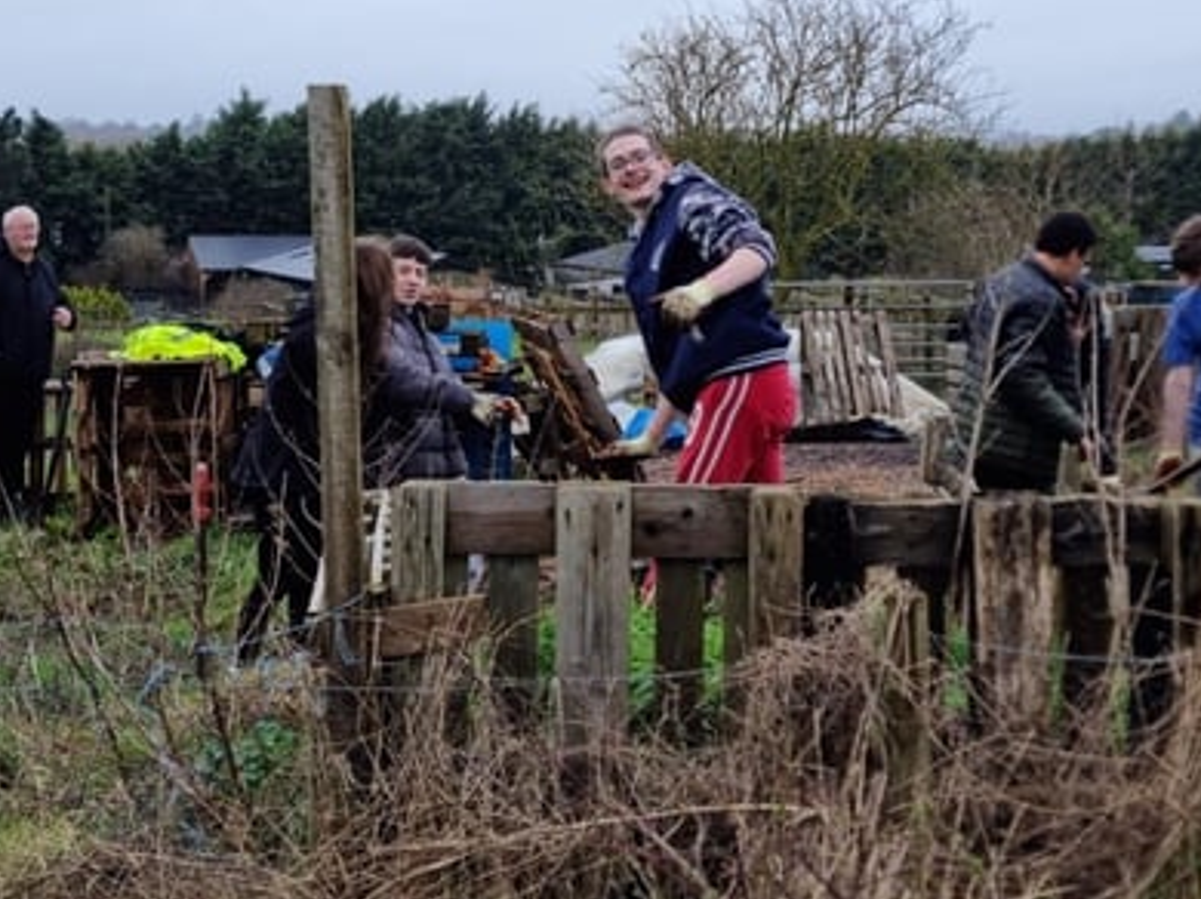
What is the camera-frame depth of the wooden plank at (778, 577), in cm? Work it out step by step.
Opposite edges: (775, 486), (773, 641)
True span across the line of sight ≈ 33.0 cm
Span in the image = sqrt((775 - 773)^2 + (641 - 486)^2) = 155 px
Focal length ≈ 1640 px
Depth = focal length * true span / span in the image = 1640 * 33.0 / 155 = 349.2 cm
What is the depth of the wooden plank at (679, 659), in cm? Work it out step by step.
Opposite edges: (672, 565), (672, 737)
True span across the line of sight ≈ 37.7 cm
Span in the image = 737 - 565 = 172 px
Depth = focal length * true span / span in the image = 1640 * 37.7 / 172 = 359.5 cm
